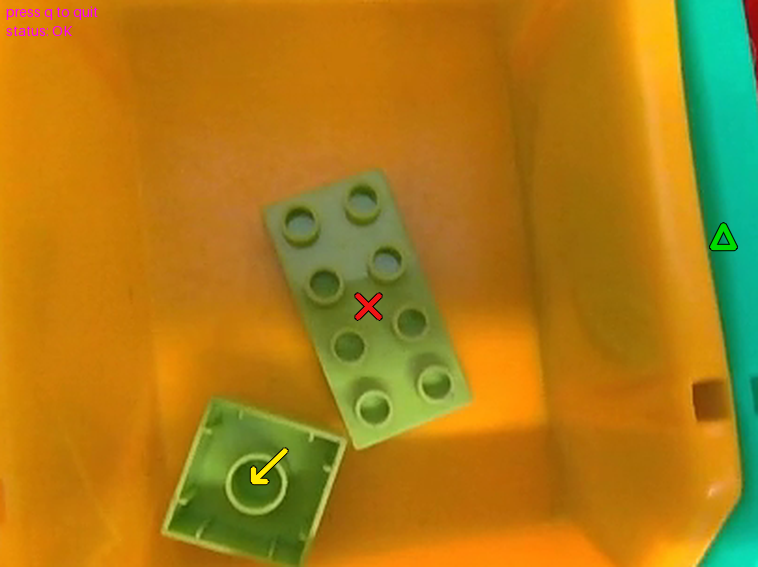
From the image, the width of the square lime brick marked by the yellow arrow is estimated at 1.2 inches.
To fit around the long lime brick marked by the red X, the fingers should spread 1.2 inches.
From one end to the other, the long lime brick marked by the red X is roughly 2.5 inches.
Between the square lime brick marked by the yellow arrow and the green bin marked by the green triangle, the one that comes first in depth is the green bin.
